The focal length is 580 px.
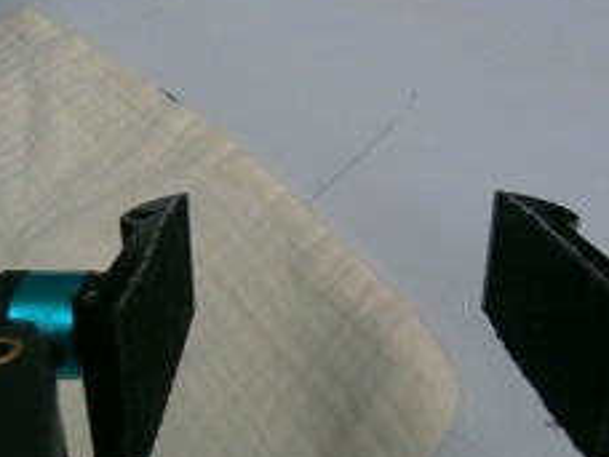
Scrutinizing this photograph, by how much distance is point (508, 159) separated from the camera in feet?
0.695

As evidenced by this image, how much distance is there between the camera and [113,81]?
25.9 cm

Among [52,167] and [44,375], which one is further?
[52,167]

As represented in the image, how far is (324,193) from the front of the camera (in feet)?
0.695

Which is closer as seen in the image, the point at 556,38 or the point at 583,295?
the point at 583,295

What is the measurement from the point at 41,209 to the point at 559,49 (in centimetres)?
21.8

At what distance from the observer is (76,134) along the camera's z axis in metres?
0.243

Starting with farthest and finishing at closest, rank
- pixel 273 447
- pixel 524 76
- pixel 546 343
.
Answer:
1. pixel 524 76
2. pixel 273 447
3. pixel 546 343

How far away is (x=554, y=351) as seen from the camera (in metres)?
0.086

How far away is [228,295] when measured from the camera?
19.4cm

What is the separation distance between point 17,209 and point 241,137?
0.305 feet

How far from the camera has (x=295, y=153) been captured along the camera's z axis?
224 millimetres

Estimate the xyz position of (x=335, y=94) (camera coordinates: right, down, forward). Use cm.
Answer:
(1.2, -5.5, 23.8)

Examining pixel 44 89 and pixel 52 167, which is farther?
pixel 44 89

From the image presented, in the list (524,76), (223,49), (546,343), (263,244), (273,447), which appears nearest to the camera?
(546,343)

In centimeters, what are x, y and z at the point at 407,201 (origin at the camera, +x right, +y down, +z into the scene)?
(3.6, -1.0, 20.6)

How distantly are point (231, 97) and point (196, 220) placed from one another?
2.44 inches

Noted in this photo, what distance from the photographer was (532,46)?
0.790 ft

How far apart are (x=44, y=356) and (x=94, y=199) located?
168mm

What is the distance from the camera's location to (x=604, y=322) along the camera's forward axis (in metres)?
0.075

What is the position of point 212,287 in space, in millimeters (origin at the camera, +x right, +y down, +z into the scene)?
(-31, 20, 196)

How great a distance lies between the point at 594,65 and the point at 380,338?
0.144m

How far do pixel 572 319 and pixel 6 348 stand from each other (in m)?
0.073
